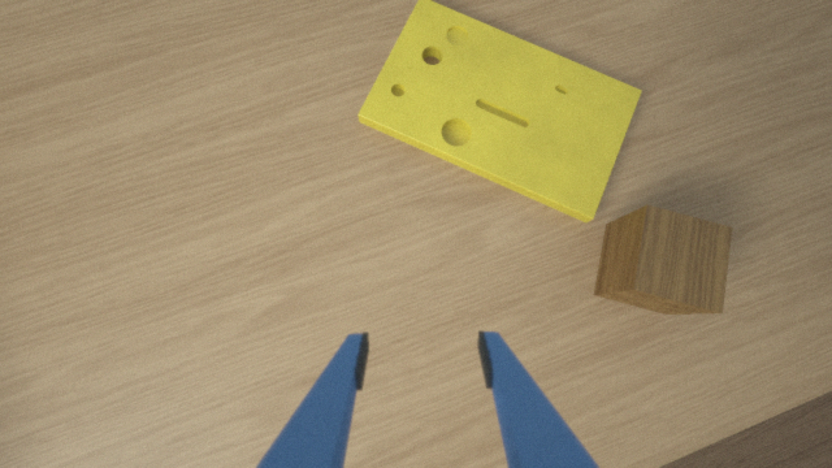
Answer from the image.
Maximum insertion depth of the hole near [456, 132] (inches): 0.4 inches
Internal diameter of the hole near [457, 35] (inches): 0.7 inches
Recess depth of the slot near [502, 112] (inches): 0.2 inches
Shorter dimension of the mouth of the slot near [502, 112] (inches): 0.3 inches
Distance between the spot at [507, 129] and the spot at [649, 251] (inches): 5.2 inches
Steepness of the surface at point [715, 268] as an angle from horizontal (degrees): 0°
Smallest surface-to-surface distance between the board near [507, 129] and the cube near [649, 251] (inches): 0.6 inches
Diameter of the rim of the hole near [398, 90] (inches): 0.4 inches
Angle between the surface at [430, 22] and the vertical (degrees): 90°
